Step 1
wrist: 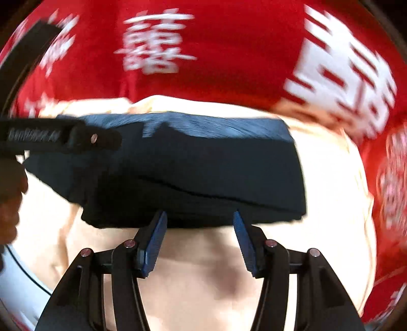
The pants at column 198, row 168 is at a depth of 0.217 meters.
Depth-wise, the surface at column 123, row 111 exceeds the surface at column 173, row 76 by 0.042 meters.
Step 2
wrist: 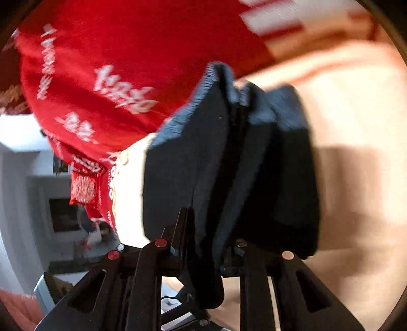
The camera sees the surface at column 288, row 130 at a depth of 0.133 meters.
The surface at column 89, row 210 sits 1.452 meters from the camera.
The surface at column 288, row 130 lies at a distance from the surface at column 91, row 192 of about 1.835 meters.
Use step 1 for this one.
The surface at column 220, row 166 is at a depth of 0.216 meters.
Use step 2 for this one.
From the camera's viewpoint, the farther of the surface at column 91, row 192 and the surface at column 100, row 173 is the surface at column 91, row 192.
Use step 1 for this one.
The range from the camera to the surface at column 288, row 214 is 0.194 meters.
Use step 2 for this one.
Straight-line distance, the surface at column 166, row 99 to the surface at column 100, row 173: 1.258 meters.
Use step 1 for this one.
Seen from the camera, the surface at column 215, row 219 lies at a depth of 0.199 meters.
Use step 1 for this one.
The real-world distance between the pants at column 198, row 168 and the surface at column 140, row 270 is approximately 0.167 meters.
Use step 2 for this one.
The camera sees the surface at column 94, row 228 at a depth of 2.447 meters.
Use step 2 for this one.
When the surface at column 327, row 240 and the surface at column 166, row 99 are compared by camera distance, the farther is the surface at column 166, row 99.
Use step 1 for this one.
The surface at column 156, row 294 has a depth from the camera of 0.159 meters.
